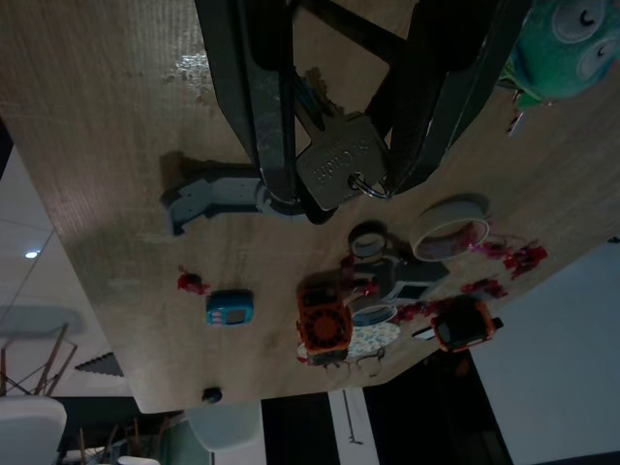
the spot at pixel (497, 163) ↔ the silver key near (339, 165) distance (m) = 0.302
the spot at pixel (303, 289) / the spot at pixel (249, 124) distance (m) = 0.422
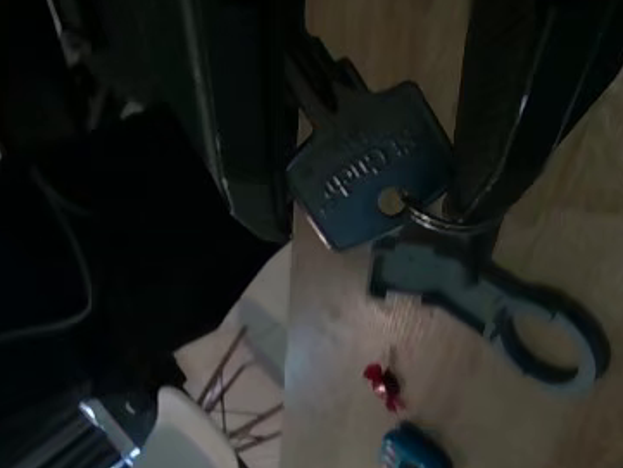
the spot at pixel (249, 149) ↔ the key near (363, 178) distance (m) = 0.026
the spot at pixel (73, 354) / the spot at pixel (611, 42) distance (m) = 0.736
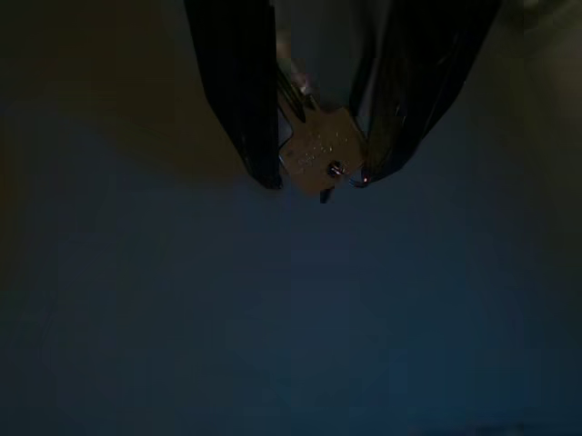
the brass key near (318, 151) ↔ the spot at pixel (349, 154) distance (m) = 0.009
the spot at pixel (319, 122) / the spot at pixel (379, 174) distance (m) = 0.022
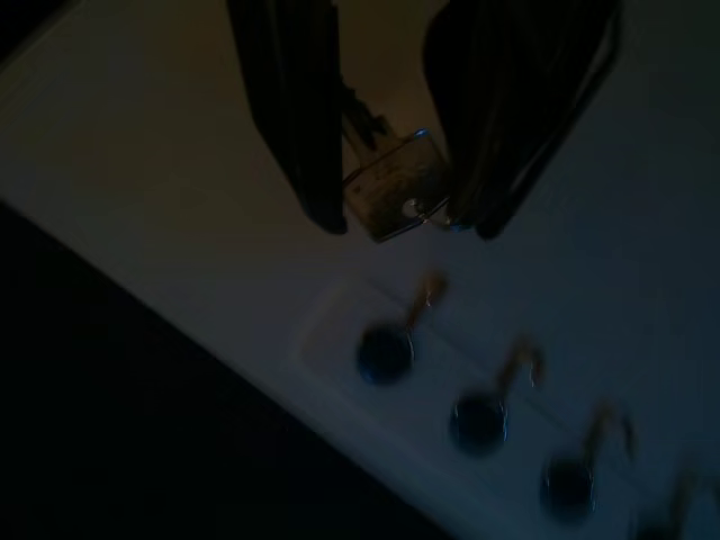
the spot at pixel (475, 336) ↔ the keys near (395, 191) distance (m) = 0.077
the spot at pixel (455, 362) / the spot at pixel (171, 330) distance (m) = 0.099
